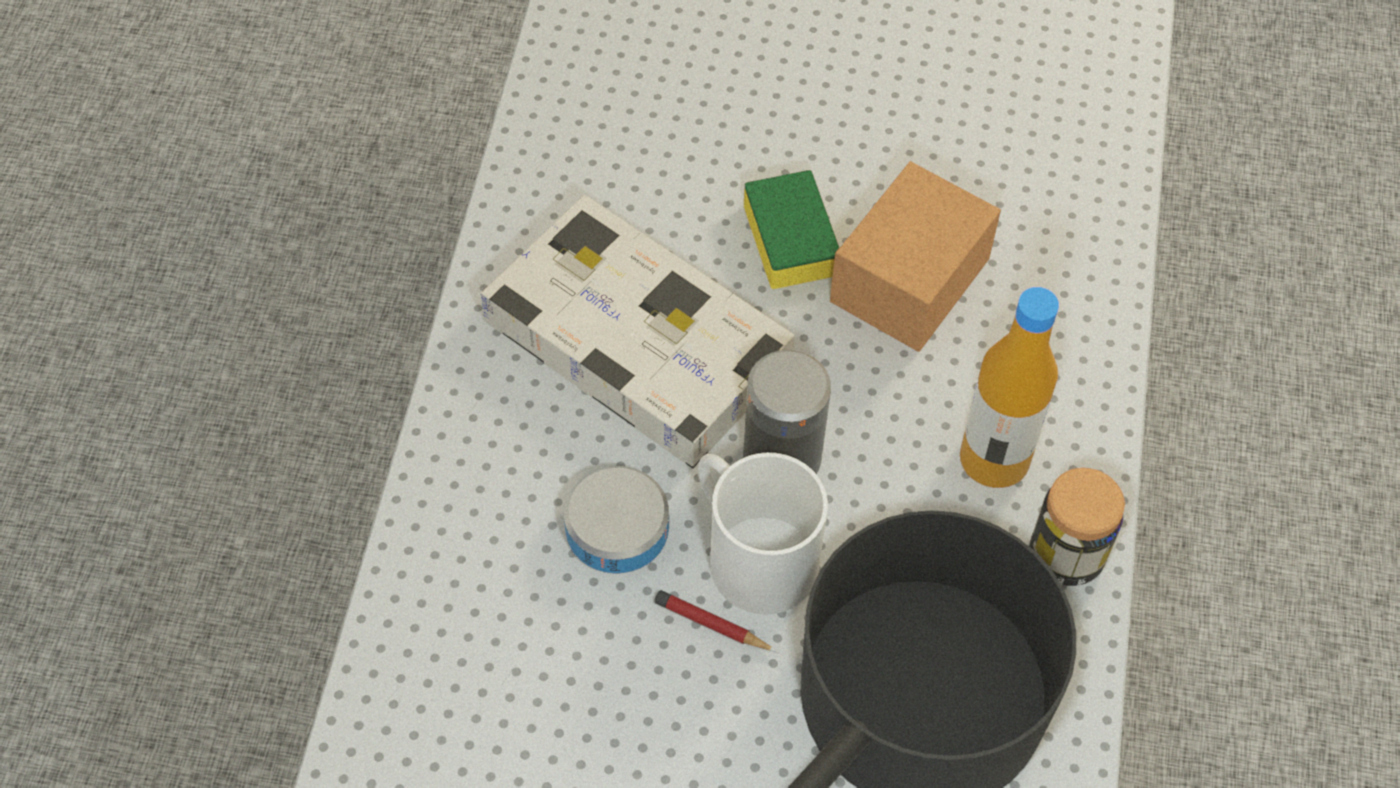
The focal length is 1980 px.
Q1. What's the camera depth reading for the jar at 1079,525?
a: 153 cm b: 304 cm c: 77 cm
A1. a

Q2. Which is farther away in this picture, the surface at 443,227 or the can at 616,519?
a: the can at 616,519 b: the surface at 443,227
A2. b

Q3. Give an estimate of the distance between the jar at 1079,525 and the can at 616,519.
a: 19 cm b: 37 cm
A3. b

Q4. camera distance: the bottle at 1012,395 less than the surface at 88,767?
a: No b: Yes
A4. b

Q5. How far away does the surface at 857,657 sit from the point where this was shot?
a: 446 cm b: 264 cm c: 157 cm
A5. c

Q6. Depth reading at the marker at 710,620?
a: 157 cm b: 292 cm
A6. a

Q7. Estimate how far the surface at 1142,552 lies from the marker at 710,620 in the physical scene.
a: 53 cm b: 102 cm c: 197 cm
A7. b

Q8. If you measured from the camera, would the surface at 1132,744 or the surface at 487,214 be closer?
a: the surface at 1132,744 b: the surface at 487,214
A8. b

